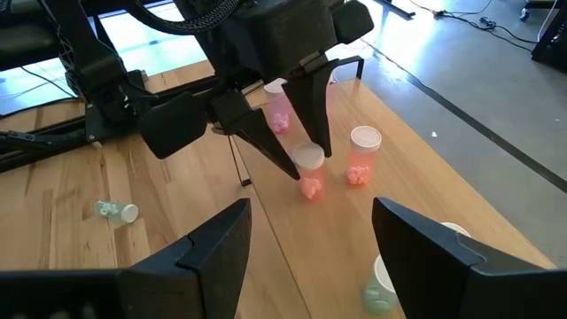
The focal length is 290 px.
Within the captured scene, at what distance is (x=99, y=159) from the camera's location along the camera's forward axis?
52.4 centimetres

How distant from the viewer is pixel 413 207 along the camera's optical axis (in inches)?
10.59

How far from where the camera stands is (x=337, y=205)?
0.274 m

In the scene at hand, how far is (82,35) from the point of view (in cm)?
43.4

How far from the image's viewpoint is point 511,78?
1983 mm

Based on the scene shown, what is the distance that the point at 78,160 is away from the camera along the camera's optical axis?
0.525 m

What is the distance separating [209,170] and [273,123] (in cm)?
21.2

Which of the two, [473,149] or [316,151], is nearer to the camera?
[316,151]

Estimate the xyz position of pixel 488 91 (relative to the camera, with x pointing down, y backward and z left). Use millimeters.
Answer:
(-455, -1900, -1334)

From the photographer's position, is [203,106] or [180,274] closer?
[180,274]

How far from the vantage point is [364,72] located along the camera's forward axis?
6.908ft

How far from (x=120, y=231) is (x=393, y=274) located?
0.450m

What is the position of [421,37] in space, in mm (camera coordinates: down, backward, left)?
(-1024, -2391, -1111)

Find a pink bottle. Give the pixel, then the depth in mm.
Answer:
[309,181], 285 mm

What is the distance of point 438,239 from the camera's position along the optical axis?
71mm

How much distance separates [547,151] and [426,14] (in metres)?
1.716

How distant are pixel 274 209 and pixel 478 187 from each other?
1.487 meters

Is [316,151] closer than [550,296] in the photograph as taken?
No
